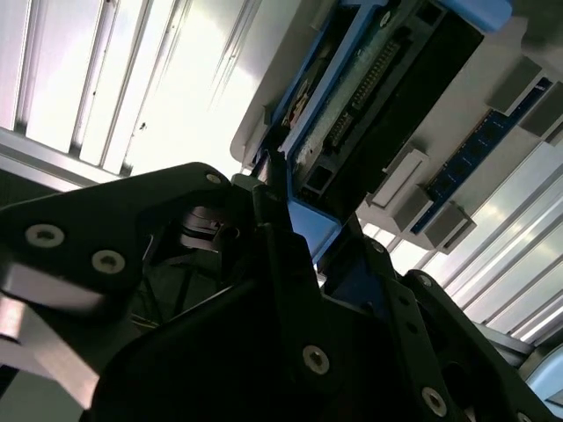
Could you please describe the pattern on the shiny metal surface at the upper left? It has long, straight parallel ridges or grooves running along it.
Distance from the spot @ [369, 98] to pixel [437, 14]? 26 millimetres
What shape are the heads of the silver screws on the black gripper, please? Round, with a recessed centre.
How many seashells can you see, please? There are no seashells in view.
